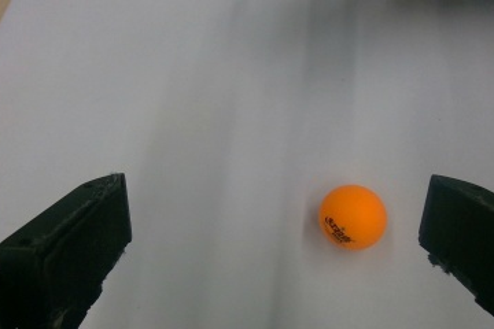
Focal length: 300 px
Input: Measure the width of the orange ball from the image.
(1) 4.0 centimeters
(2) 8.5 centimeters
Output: (1) 4.0 centimeters
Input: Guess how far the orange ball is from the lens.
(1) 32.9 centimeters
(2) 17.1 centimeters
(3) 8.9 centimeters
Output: (2) 17.1 centimeters
